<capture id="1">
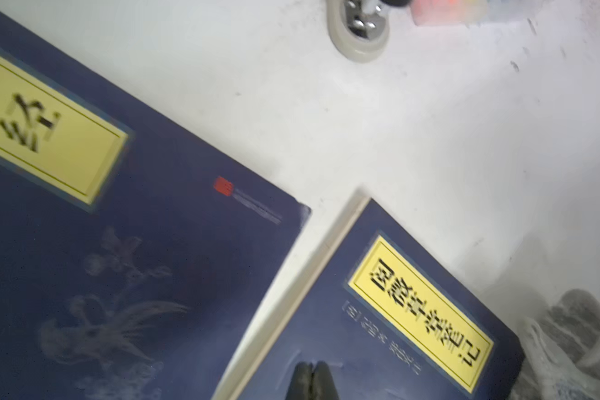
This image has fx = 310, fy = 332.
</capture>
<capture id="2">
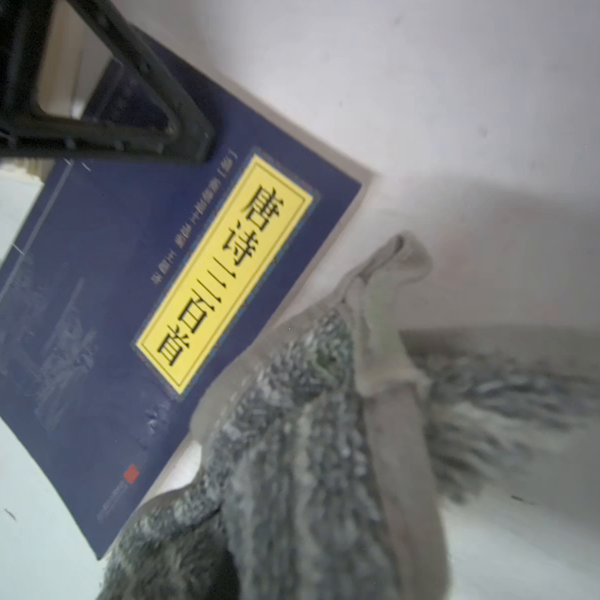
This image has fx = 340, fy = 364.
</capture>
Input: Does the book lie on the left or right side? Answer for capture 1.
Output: right
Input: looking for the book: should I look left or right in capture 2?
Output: left
